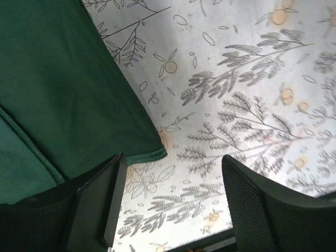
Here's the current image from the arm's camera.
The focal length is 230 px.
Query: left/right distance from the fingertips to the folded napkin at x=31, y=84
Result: 4.1 inches to the left
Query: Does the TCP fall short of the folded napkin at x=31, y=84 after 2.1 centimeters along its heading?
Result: Yes
